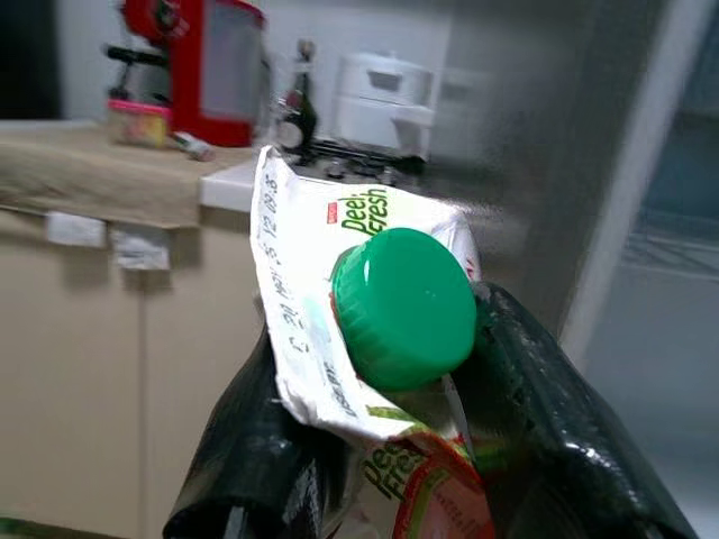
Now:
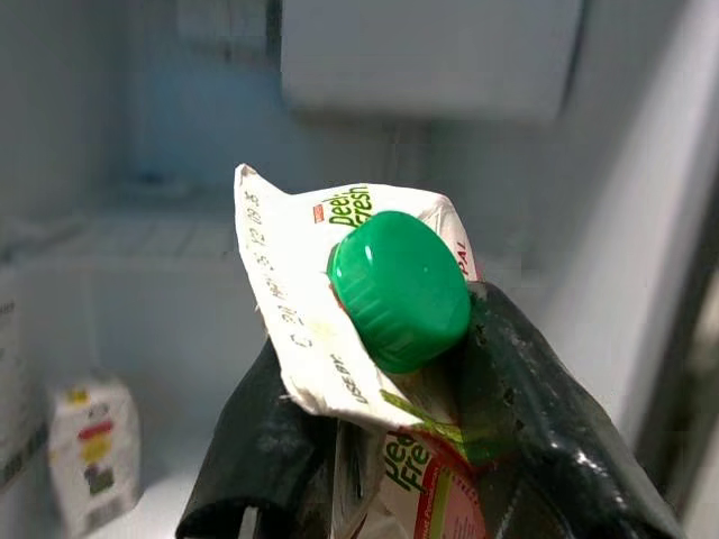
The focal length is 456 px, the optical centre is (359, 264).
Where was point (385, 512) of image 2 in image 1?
moved
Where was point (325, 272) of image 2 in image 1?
moved
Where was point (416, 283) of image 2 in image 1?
moved
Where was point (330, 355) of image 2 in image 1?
on the gripper
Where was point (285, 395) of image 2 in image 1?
on the gripper
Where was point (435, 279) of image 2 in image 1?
on the gripper
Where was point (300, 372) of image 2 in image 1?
on the gripper
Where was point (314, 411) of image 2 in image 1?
on the gripper
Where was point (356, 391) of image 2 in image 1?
on the gripper
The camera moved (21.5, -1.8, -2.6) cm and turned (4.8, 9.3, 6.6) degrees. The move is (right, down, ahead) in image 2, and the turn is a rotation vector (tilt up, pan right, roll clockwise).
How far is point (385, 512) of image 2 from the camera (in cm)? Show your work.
Same point in image 1: it moved, so can't triangulate
Depth: about 9.3 cm
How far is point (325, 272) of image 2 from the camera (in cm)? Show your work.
Same point in image 1: it moved, so can't triangulate
Depth: about 8.1 cm
